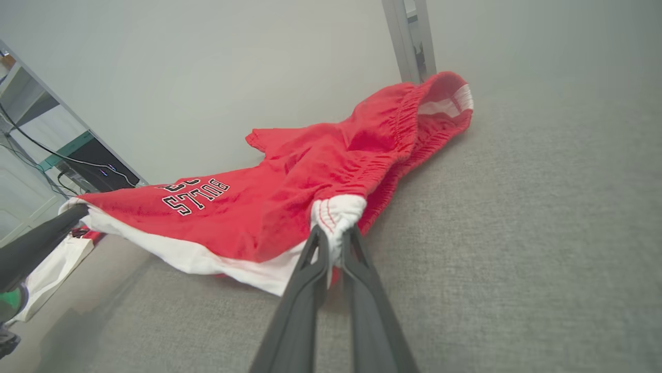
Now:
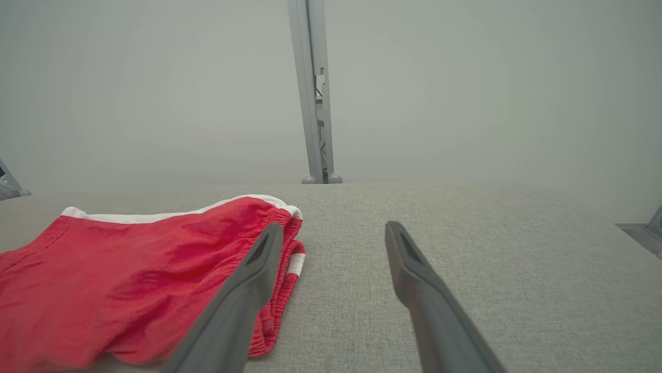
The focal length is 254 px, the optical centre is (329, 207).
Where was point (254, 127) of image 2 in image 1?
[333, 67]
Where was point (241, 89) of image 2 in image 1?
[310, 21]
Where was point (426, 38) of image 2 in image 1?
out of view
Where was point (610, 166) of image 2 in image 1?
out of view
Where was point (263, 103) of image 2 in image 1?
[338, 31]
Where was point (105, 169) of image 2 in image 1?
[208, 155]
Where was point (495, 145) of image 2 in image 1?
out of view
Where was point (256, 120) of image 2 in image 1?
[334, 57]
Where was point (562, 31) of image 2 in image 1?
out of view
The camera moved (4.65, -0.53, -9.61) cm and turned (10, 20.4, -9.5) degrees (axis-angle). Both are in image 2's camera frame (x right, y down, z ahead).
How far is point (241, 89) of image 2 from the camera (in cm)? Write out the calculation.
Match in image 1: (310, 21)
Lens distortion: small
Without the rotation = (310, 21) rotated by (-10, -20.4, 9.5) degrees = (248, 64)
Parallax in y = 64 − 89 = -25 px
Pixels from centre = 64 − 207 = -143 px
Depth = (focal length × move down − pixels from centre × move ahead) ÷ parallax = (254 × (-0.53) − (-143) × (-9.61)) ÷ (-25) = (-134.62 − 1374.23) ÷ (-25) = -1508.85 ÷ (-25) = 60.4 cm
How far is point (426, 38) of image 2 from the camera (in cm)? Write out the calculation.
Match in image 1: out of view, so can't triangulate
Depth by eye ≈ 52.1 cm
